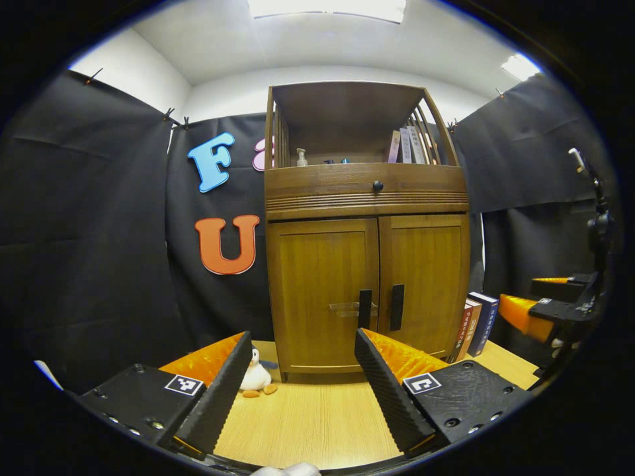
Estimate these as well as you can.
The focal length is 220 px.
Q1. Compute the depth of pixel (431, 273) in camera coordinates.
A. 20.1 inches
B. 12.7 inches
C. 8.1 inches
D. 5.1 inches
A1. A

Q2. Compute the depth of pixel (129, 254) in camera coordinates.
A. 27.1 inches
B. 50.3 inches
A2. A

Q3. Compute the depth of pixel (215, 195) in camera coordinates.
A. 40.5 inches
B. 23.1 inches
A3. A

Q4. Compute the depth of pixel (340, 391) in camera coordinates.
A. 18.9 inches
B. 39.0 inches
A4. A

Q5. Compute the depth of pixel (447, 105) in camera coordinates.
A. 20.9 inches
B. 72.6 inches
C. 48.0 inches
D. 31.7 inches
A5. C

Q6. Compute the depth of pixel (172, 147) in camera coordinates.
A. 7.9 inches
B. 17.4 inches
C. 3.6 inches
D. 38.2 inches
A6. D

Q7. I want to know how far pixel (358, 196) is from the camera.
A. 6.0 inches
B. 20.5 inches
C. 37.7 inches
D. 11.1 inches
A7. B

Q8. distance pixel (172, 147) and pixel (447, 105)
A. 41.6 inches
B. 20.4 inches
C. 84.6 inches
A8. C

